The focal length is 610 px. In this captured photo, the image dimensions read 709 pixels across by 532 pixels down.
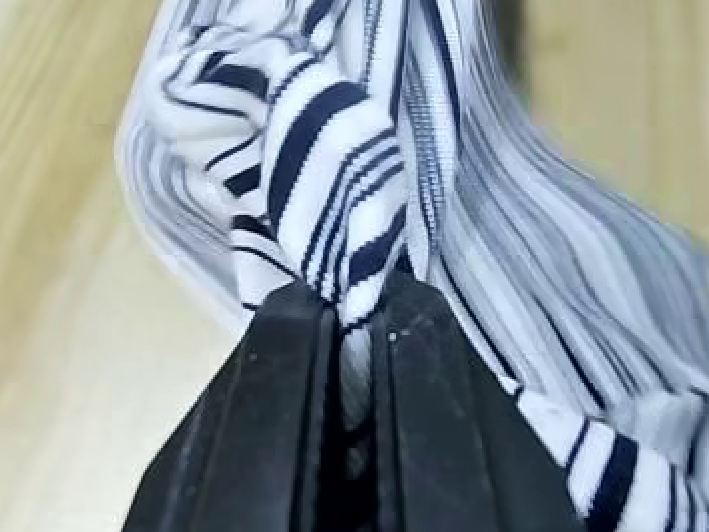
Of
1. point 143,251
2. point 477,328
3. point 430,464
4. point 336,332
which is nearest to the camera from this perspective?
point 430,464

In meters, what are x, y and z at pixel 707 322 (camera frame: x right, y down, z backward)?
(0.100, 0.016, -0.169)

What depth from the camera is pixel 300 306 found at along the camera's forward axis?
0.080m

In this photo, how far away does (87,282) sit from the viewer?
7.80 inches

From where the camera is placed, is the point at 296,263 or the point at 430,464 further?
the point at 296,263

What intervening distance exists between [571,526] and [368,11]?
0.131 meters

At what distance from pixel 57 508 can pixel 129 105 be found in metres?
0.137

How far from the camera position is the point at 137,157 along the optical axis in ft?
0.675

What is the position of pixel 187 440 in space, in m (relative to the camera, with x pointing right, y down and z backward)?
(-0.017, 0.018, -0.063)

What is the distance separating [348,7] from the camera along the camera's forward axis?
0.150 metres

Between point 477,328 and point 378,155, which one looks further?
point 477,328

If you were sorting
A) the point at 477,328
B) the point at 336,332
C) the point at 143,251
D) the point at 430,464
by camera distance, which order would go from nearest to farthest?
the point at 430,464
the point at 336,332
the point at 477,328
the point at 143,251

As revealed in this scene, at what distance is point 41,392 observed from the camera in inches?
7.23

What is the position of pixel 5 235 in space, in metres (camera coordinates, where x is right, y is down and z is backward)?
(-0.117, -0.010, -0.208)

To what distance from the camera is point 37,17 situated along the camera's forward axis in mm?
253

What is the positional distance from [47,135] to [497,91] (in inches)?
6.37

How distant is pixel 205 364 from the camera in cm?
18.3

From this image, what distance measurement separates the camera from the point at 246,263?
0.384 ft

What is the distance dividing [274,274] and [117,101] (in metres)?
0.157

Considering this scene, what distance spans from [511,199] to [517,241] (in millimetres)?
14

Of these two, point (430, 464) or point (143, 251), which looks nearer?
point (430, 464)

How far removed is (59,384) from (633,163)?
199 mm

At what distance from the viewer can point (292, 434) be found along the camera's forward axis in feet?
0.201
